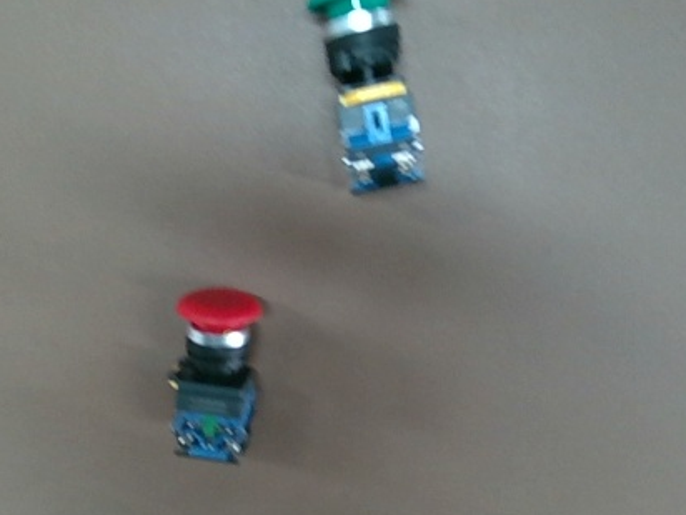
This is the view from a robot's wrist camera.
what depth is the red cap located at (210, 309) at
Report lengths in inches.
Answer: Looks like 11.4 inches.
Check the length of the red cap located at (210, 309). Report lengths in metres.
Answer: Somewhere around 0.038 metres.
